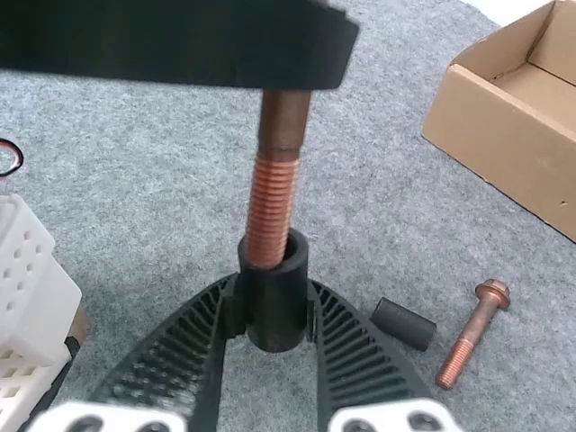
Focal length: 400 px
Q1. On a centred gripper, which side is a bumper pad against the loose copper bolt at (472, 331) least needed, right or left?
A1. left

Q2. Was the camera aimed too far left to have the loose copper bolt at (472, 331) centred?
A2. yes

